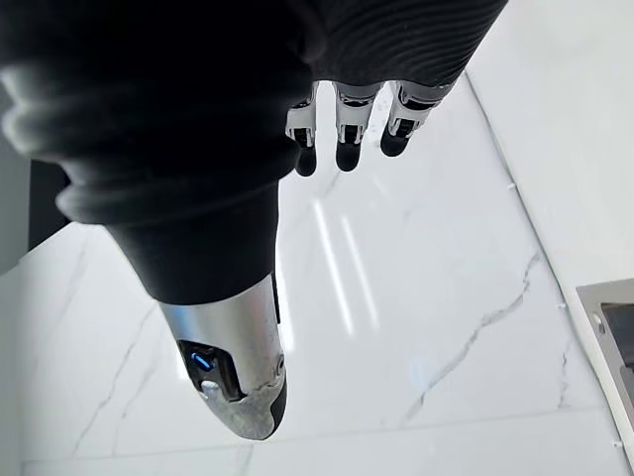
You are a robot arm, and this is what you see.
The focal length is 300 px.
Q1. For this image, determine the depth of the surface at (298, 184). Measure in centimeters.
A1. 72.3 cm

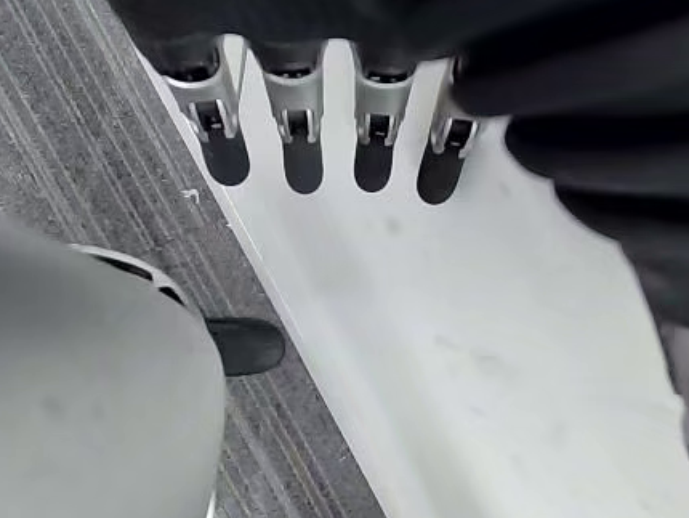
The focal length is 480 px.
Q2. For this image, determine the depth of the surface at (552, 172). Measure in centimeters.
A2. 6.9 cm

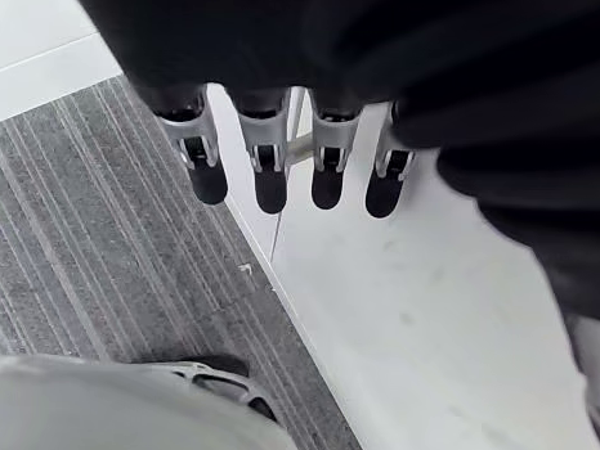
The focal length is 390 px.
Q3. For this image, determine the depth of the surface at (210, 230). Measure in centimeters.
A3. 61.8 cm

